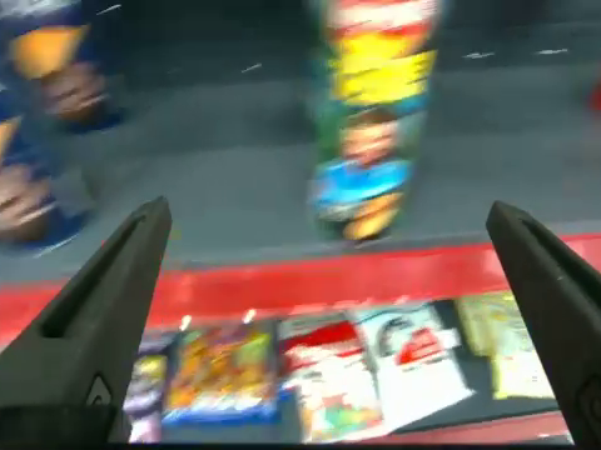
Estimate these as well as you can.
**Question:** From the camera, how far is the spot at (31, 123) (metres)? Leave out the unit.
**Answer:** 0.251

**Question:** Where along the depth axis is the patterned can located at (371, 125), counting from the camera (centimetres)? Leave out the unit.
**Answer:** 22.5

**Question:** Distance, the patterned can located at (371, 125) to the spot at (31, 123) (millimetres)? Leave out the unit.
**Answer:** 205

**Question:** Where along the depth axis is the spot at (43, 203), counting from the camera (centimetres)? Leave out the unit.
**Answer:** 27.3

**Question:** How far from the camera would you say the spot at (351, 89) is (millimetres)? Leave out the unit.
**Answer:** 218

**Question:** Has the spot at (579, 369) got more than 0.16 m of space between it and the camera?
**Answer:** no

